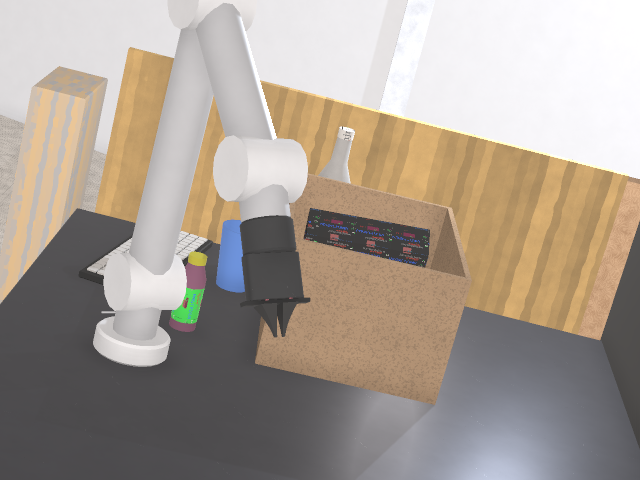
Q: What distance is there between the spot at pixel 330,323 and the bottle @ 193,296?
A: 0.8 ft
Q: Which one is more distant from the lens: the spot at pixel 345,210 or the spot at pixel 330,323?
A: the spot at pixel 345,210
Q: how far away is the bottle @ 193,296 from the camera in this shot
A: 7.7 ft
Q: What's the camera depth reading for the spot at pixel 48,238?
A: 12.6 ft
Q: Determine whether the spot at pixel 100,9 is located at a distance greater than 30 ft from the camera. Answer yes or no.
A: no
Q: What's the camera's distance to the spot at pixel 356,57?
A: 16.7 ft
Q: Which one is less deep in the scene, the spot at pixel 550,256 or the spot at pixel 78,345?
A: the spot at pixel 78,345
